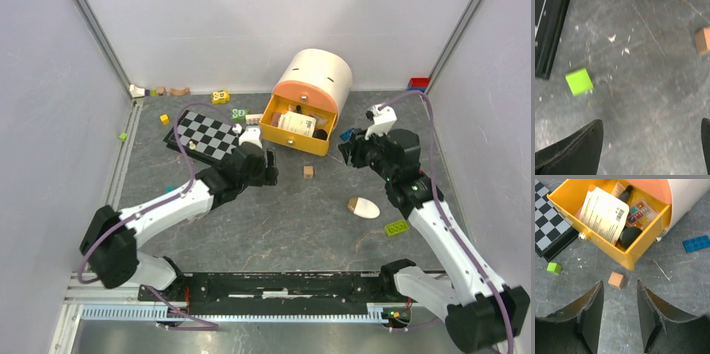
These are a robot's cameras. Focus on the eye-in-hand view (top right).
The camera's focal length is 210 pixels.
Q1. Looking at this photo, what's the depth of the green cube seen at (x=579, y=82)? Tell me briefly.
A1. Around 0.257 metres.

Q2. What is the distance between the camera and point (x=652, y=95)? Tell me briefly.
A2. Depth: 0.290 metres.

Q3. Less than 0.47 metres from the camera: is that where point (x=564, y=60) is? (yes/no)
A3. Yes.

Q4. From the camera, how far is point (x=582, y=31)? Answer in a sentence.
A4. It's 0.287 metres away.

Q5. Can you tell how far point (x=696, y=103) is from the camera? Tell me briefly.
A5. About 0.297 metres from the camera.

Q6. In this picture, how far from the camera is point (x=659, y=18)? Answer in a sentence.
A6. Point (x=659, y=18) sits about 0.300 metres away.

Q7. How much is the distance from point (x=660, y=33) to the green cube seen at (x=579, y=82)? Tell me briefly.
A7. Around 0.132 metres.

